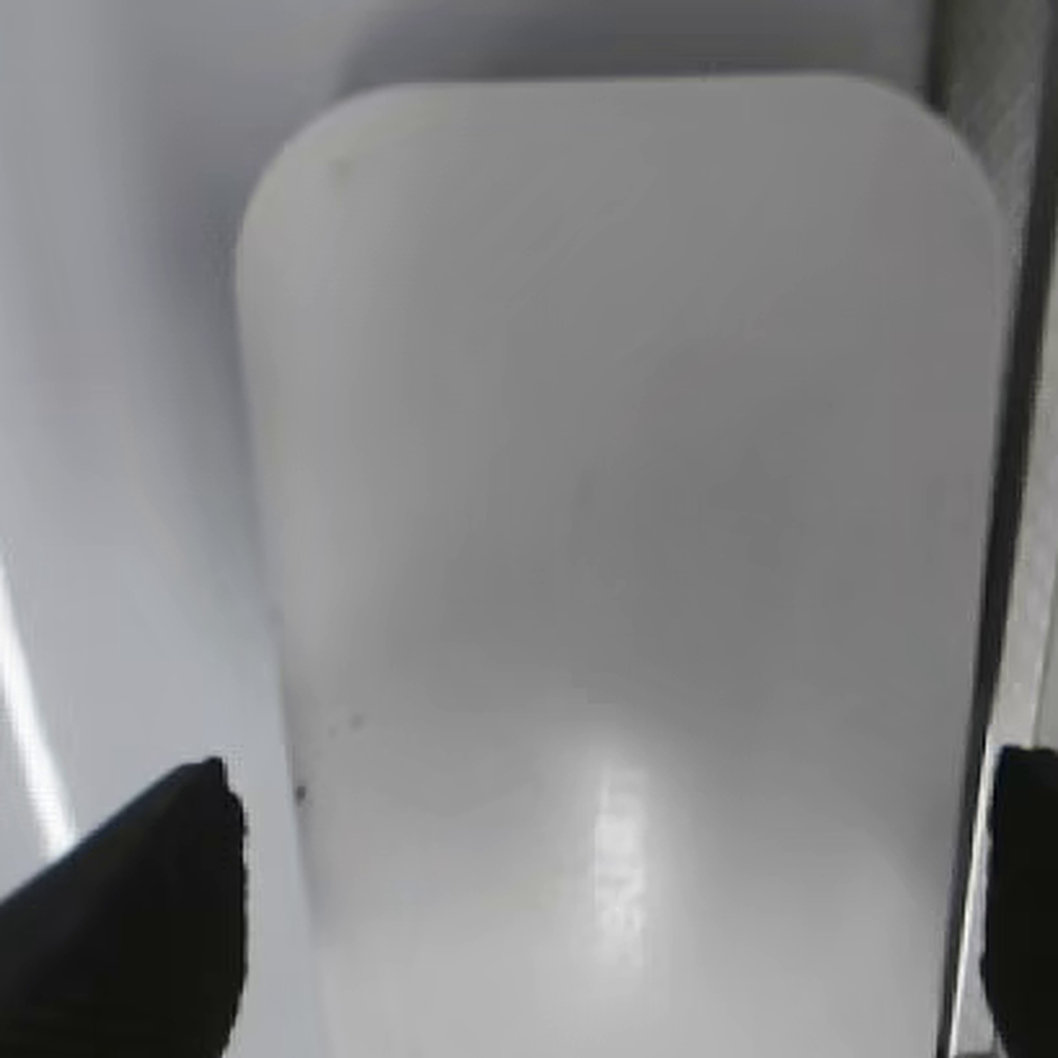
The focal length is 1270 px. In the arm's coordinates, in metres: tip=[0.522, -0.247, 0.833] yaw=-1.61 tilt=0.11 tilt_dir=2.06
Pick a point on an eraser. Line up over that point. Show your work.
Eraser: pixel (616, 673)
Spot straight below the gripper: (609, 840)
Offset right in the image: about 0.000 m
Offset up in the image: about 0.020 m
Image right, in the arm's axes = (cos(yaw), sin(yaw)) = (cos(-1.61), sin(-1.61)) = (-0.039, -0.999)
Image up, in the arm's axes = (-sin(yaw), cos(yaw)) = (0.999, -0.039)
Move = offset right * image right + offset up * image up = 0.000 * (-0.039, -0.999) + 0.020 * (0.999, -0.039) = (0.020, -0.001) m
New position = tip + move = (0.522, -0.247) + (0.020, -0.001) = (0.542, -0.248) m
Distance to move = sqrt(0.020^2 + (-0.001)^2) = 0.02002 m
Lined up before the move (within 0.02 m)? 0.02002 >= 0.02, so no
